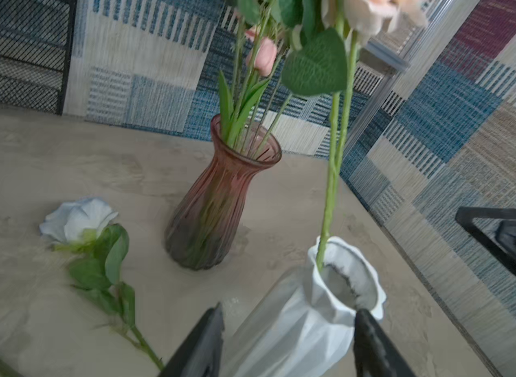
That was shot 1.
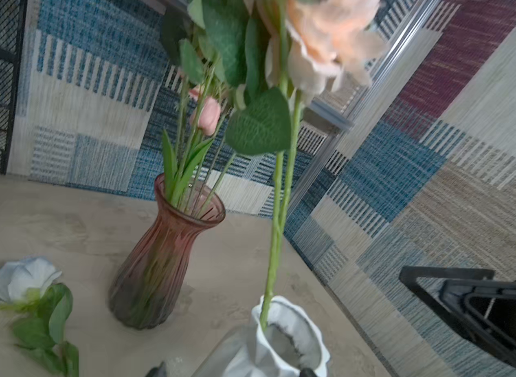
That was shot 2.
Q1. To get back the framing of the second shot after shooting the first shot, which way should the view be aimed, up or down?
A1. up

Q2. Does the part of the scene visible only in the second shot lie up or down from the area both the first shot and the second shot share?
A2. up

